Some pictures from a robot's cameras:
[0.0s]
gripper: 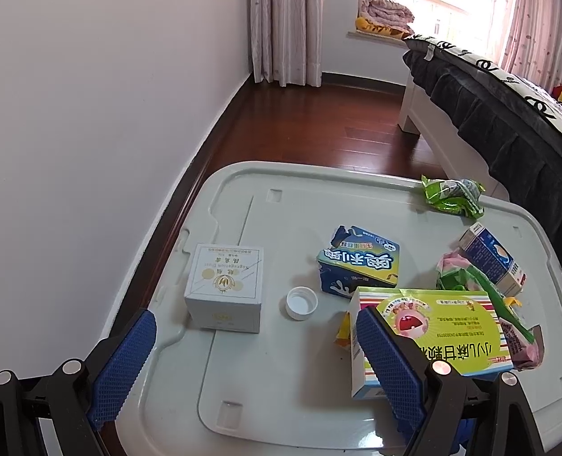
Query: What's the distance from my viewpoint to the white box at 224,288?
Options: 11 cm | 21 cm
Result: 21 cm
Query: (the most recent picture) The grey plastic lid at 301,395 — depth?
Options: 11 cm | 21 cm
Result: 21 cm
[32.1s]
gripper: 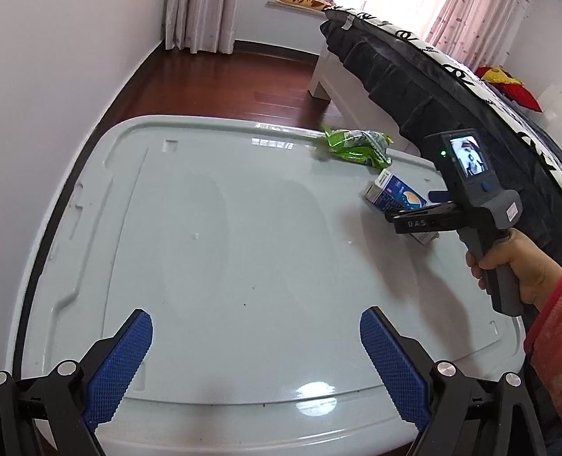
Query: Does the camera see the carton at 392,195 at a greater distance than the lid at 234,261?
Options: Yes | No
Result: Yes
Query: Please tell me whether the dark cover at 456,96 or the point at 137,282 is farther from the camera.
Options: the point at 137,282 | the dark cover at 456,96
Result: the dark cover at 456,96
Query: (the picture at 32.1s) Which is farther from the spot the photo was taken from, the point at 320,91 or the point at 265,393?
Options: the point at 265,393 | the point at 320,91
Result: the point at 320,91
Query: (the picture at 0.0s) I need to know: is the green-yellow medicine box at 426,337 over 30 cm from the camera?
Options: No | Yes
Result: No
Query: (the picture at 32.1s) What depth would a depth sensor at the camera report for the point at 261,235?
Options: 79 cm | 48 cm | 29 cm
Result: 29 cm
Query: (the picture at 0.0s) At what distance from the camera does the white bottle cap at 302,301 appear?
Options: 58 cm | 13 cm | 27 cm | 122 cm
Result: 27 cm
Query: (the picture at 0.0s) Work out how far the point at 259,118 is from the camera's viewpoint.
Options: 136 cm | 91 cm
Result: 136 cm
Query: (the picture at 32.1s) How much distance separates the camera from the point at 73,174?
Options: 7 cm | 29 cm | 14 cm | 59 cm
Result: 59 cm
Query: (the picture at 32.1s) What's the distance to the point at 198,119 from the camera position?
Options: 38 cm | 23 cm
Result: 38 cm
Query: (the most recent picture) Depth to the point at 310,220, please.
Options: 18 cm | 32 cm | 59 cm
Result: 32 cm
